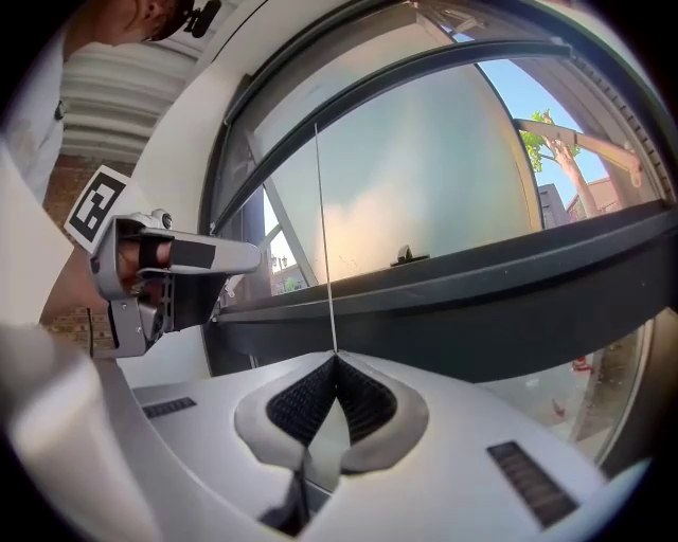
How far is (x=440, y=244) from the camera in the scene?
15.68 inches

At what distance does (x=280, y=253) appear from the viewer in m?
0.588

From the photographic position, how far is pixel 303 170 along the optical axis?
498 mm

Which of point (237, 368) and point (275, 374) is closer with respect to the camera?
point (275, 374)

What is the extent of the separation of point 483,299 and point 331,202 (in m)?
0.501

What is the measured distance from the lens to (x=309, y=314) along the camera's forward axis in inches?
6.18

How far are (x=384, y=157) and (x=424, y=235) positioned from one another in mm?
251

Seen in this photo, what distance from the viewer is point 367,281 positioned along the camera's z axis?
14.6 centimetres

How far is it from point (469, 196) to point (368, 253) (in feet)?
1.100

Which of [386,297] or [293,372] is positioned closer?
[293,372]

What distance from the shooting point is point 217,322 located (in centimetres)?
35.0

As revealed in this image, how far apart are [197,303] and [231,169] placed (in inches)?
21.45

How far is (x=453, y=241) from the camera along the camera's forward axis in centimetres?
37.9

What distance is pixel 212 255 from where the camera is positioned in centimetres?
10.7

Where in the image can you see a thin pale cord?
(329, 295)

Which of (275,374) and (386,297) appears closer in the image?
(275,374)

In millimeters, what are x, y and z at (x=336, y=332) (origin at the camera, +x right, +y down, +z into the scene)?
(-2, 61, 156)

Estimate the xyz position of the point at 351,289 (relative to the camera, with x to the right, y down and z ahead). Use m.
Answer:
(0.012, 0.016, 0.153)
